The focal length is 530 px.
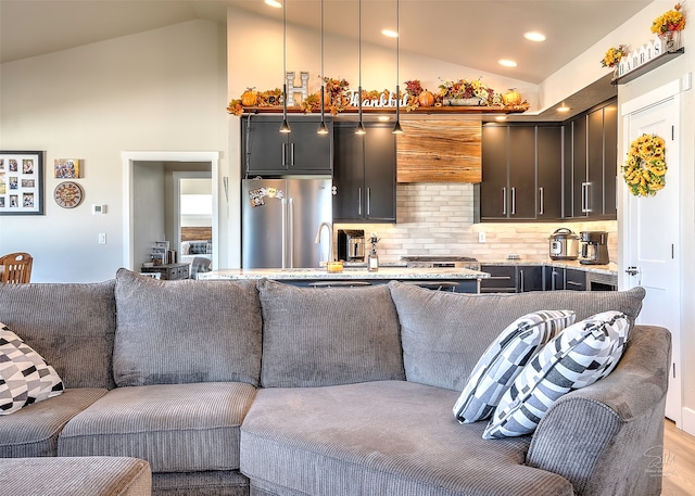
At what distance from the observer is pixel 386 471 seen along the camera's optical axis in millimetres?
1434

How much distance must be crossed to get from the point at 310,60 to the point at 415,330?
408 cm

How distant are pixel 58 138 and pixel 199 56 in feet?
5.97

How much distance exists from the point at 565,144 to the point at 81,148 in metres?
5.31

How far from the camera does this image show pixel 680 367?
3104mm

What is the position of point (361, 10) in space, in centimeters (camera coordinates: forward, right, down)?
(481, 12, -217)

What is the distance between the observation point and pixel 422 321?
2.29 m

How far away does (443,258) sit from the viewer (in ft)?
18.9

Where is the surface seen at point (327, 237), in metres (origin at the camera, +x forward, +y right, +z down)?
(5.23, -0.20, -0.11)

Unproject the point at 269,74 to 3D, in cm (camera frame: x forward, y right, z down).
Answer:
(552, -81, -182)

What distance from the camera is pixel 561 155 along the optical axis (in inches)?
223

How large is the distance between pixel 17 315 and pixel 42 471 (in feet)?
3.80

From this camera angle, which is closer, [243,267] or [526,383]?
[526,383]

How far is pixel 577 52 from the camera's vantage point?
175 inches

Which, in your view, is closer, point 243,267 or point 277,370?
point 277,370

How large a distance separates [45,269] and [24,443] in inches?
188

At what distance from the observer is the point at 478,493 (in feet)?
4.20

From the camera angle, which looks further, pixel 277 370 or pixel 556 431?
pixel 277 370

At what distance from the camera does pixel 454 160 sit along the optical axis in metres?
5.52

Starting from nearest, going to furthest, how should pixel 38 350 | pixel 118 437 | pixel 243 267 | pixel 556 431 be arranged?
pixel 556 431 < pixel 118 437 < pixel 38 350 < pixel 243 267

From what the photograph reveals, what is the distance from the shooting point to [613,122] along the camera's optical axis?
4.54 metres

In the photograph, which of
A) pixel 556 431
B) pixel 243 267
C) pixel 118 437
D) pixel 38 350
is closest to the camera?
pixel 556 431

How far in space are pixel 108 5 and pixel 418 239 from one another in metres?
3.95
